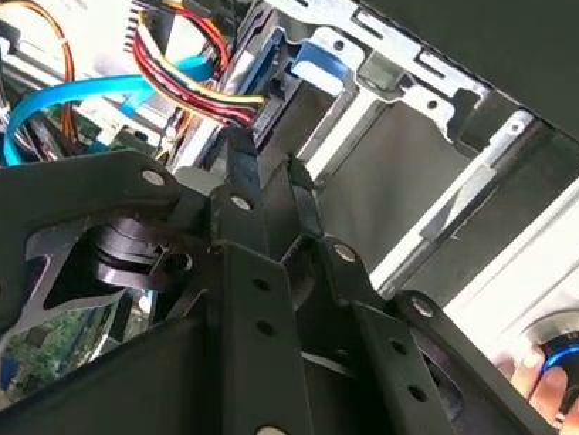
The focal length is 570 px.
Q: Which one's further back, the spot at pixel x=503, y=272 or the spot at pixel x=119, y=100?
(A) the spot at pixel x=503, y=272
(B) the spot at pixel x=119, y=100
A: A
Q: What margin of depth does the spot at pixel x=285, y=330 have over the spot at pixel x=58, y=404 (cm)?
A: 2.3cm
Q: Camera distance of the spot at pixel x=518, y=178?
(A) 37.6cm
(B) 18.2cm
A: B
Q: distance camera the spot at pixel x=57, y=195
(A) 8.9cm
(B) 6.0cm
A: A
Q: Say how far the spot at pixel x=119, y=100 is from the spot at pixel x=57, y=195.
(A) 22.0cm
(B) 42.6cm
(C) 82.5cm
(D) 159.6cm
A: A
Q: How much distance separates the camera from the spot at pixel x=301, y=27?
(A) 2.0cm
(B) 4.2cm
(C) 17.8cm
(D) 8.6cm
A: C
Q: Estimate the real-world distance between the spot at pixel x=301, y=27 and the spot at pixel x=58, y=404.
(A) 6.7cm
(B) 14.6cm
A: B
